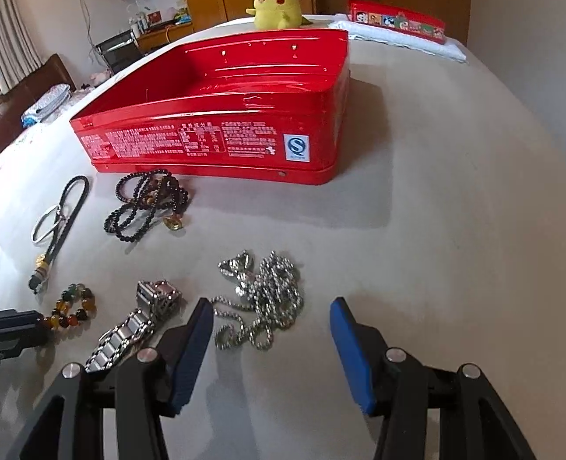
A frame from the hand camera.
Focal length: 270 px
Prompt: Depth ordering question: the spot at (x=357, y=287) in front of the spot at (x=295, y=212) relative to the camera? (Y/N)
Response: Y

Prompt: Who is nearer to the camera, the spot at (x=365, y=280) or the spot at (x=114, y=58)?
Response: The spot at (x=365, y=280)

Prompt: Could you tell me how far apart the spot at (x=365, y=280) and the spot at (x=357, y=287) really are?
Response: ~0.6 cm

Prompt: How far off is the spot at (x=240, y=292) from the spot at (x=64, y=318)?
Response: ~12.2 cm

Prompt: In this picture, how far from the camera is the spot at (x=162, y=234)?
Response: ~16.7 cm

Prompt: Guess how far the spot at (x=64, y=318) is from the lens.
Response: ~12.3 cm

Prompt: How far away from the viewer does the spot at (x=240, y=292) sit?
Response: ~13.7 cm

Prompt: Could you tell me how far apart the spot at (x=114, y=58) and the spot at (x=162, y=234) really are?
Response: ~264.6 cm

